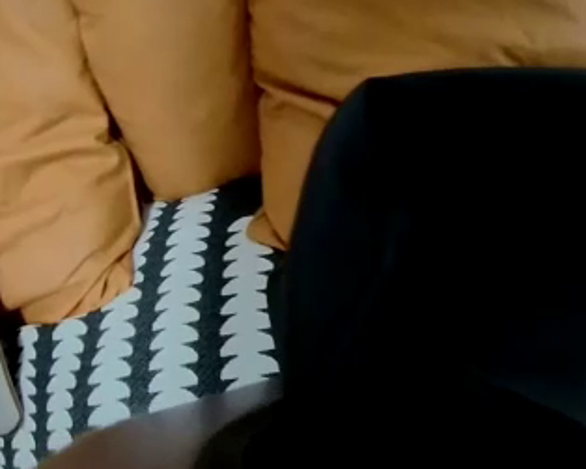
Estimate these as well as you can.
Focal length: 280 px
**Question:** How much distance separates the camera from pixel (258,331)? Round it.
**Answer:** 9 inches

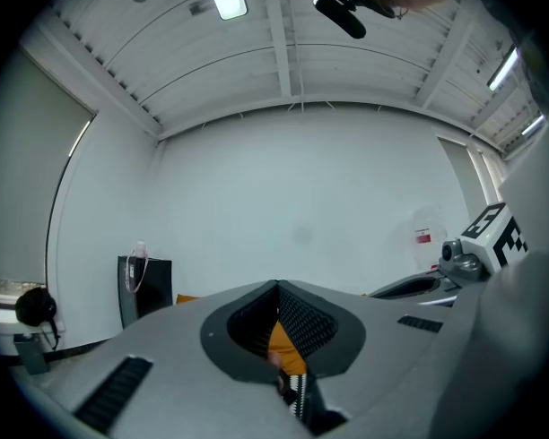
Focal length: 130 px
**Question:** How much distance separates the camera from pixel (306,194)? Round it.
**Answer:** 42 inches

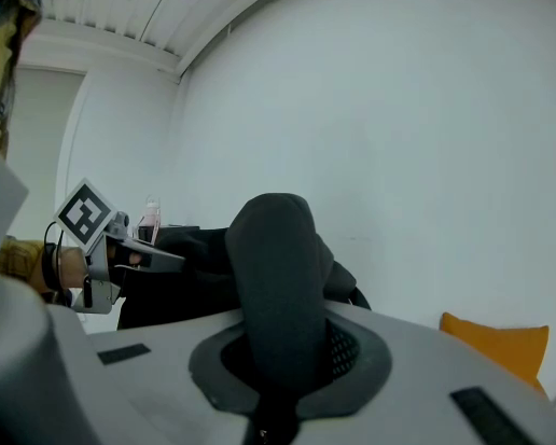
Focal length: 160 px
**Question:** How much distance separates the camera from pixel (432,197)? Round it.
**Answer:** 12 inches

